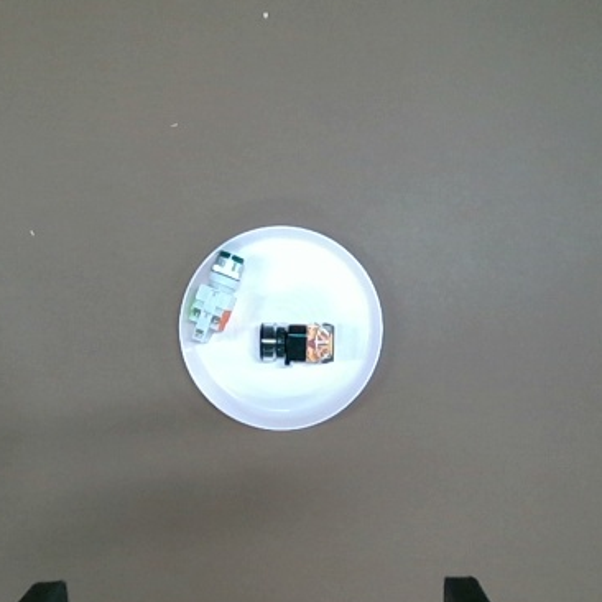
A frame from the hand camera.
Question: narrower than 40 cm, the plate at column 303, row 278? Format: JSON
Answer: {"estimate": true}

